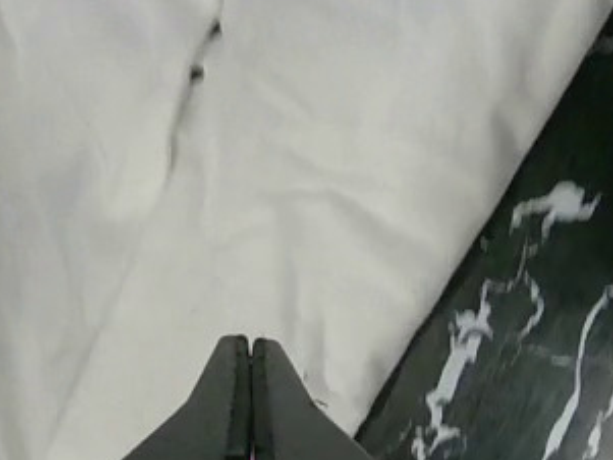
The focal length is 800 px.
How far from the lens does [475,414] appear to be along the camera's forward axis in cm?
25.8

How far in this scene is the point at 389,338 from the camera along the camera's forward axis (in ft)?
0.860

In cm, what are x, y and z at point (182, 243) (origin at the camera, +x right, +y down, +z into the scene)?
(-4.7, 0.5, 29.8)

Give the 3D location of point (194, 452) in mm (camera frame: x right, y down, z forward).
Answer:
(-13, 26, 90)

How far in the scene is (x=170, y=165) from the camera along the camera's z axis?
29.5 cm

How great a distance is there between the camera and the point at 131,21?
297mm

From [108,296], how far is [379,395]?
119mm

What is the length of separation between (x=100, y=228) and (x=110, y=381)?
2.43 inches

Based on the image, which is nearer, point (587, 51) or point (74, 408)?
point (587, 51)

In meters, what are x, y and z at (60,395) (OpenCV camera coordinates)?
(-0.105, 0.070, 0.331)

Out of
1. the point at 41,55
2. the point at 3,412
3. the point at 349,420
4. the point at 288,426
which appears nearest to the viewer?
the point at 288,426

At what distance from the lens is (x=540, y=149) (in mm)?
241

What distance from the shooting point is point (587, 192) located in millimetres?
236

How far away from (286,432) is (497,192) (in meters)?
0.161

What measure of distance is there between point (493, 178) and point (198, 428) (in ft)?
0.545

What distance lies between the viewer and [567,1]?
22.9 centimetres

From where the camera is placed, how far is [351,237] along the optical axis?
0.265 metres

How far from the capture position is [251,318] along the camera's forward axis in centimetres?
28.3

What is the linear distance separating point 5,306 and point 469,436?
20.9 cm

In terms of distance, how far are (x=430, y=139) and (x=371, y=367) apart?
0.077 m

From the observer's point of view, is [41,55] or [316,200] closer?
[316,200]

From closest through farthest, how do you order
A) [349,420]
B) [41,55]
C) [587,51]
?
[587,51] < [349,420] < [41,55]

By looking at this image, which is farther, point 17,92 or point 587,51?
point 17,92
